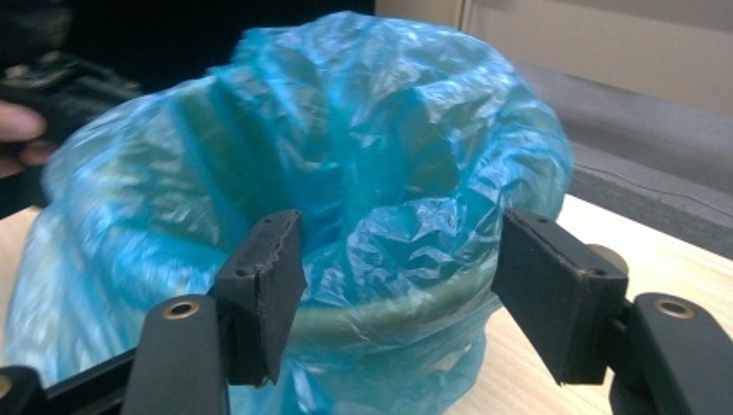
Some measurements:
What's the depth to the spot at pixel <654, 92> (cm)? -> Somewhere near 129.9 cm.
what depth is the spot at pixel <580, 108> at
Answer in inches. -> I'd estimate 74.2 in.
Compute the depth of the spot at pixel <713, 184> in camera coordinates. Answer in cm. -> I'd estimate 144.6 cm.
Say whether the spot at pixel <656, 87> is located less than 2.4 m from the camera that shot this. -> yep
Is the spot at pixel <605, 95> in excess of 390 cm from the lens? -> nope
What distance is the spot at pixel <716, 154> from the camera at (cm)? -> The camera is 158.5 cm from the spot at pixel <716, 154>.
